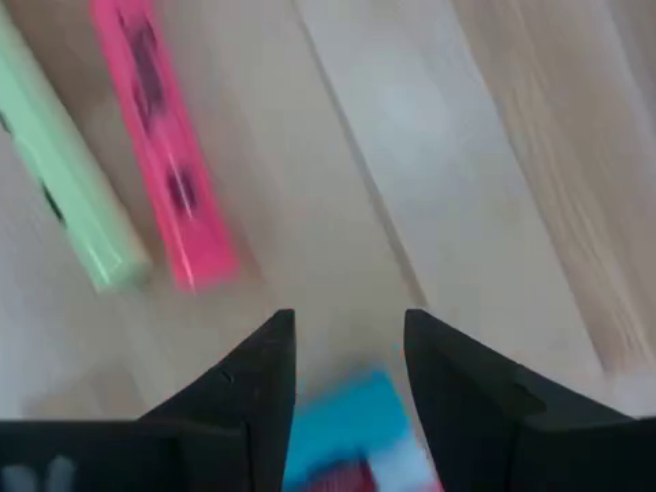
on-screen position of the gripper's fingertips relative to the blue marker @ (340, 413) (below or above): Above.
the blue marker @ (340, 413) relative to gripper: Left: 0 cm, down: 4 cm, forward: 1 cm.
